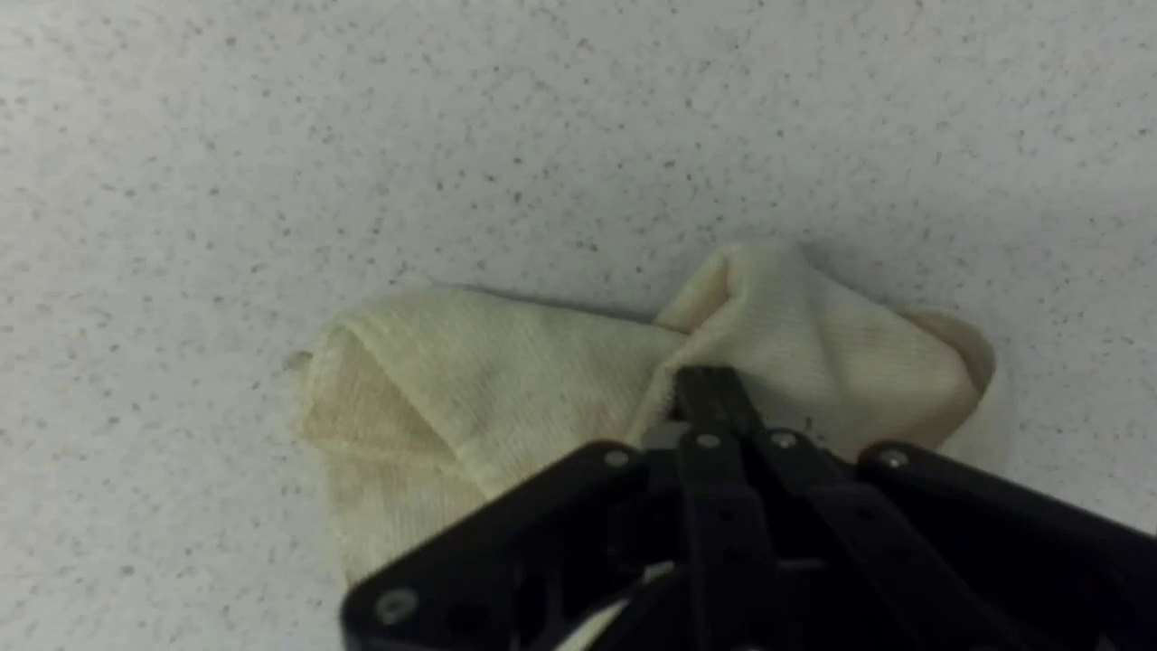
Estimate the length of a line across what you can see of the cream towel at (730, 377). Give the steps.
True size ≈ 18.3 cm
Opposite edges: (318, 447), (981, 336)
Apparent size = √((981 − 318)² + (447 − 336)²) = 672 px
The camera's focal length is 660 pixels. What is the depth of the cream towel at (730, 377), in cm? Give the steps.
Depth = focal length × true size ÷ apparent size = 660 × 18.3 ÷ 672 = 18.0 cm
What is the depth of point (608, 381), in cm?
16.8
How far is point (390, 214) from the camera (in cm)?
16.8
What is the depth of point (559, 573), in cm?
10.7
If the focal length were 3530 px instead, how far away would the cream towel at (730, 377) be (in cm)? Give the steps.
Depth = focal length × true size ÷ apparent size = 3530 × 18.3 ÷ 672 = 96.1 cm
